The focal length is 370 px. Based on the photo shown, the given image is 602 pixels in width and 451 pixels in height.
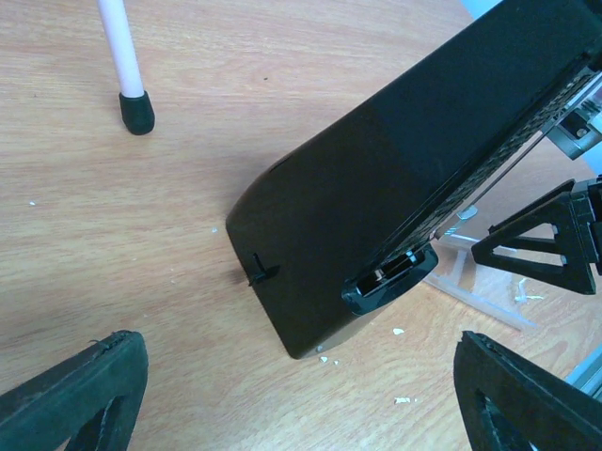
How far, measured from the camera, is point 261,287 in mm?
222

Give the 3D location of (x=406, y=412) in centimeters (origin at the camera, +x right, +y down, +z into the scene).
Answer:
(7.0, 12.3, 23.7)

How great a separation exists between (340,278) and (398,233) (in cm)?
3.9

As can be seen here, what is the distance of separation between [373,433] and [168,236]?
0.563 feet

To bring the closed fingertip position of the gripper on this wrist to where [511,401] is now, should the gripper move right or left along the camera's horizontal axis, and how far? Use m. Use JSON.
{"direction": "right", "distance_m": 0.041}

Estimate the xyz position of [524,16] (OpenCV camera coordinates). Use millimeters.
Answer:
(67, -61, 108)

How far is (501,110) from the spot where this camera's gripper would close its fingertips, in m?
0.097

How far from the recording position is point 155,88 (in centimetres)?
27.4

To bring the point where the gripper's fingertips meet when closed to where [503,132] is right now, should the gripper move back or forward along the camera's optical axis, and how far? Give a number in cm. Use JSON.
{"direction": "forward", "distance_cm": 2.2}

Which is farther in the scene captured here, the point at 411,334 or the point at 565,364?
the point at 565,364

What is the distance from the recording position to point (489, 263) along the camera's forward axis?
285 millimetres

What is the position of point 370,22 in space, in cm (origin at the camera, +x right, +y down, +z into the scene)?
(9.7, -26.9, 49.0)

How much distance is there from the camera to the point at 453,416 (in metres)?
0.250

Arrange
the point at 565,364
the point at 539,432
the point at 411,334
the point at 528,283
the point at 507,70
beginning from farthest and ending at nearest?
1. the point at 528,283
2. the point at 565,364
3. the point at 411,334
4. the point at 507,70
5. the point at 539,432

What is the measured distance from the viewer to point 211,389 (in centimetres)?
19.3

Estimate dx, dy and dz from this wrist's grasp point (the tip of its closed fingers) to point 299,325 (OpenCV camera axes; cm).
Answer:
(0.0, 2.3, 10.9)

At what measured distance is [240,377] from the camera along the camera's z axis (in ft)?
0.664

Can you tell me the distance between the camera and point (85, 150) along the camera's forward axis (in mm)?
225

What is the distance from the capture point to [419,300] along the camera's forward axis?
28.8cm

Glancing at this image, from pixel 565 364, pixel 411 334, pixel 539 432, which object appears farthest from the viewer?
pixel 565 364

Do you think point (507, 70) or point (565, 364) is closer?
point (507, 70)

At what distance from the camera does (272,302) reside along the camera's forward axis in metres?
0.218

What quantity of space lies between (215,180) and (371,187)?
13.8 centimetres

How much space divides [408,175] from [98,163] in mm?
187

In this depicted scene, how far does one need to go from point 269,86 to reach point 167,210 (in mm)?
164

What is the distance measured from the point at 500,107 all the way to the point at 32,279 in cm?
21.7

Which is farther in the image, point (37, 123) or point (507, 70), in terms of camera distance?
point (37, 123)
